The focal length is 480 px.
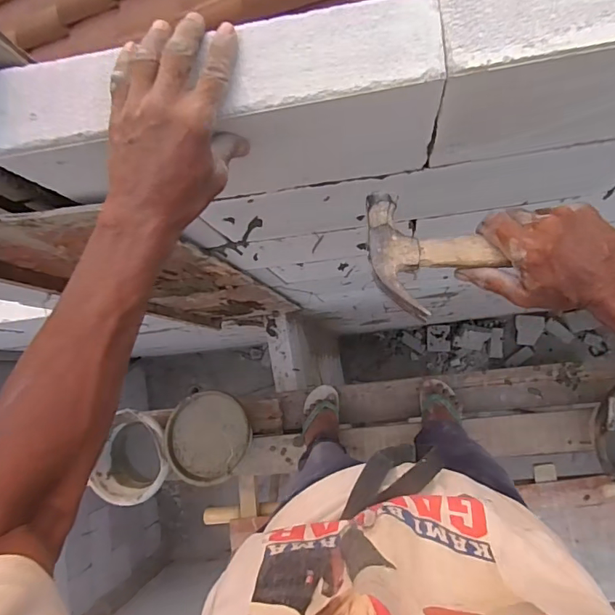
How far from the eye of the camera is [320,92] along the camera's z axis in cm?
39.9

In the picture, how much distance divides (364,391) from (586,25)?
3.747 ft

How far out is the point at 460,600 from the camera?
0.29 metres

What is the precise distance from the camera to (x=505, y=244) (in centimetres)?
43.5

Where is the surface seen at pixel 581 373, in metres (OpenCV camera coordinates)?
(0.737, 0.180, 1.262)

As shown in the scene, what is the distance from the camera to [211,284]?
1.05m

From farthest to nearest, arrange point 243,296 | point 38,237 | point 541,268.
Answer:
point 243,296
point 38,237
point 541,268

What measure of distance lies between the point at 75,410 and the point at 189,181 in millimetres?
187

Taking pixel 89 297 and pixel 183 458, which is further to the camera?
pixel 183 458

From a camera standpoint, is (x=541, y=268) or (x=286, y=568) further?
(x=541, y=268)

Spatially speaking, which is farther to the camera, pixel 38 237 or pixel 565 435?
pixel 565 435

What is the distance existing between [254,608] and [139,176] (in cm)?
30.8

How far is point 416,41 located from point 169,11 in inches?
47.18

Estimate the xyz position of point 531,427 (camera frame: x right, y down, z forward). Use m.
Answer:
(0.602, 0.325, 1.257)

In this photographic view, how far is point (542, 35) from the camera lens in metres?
0.37

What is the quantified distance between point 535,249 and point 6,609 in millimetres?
440

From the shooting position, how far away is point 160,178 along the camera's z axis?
0.36 m

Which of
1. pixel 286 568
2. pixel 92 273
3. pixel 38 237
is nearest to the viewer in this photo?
pixel 286 568

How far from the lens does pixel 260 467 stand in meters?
1.43

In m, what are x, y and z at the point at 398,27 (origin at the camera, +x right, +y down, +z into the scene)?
(0.073, -0.221, 0.389)

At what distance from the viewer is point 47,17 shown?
1570mm

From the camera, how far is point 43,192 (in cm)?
54.8

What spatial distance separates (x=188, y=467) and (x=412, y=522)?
1.06 m
